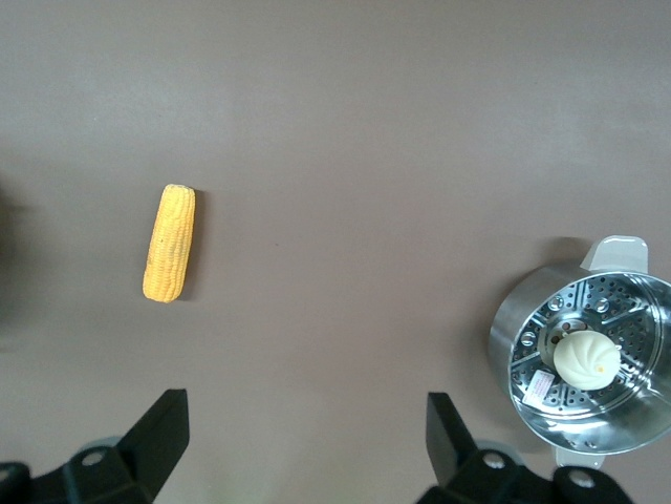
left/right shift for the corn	left by 19.0 cm
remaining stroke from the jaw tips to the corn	34.9 cm
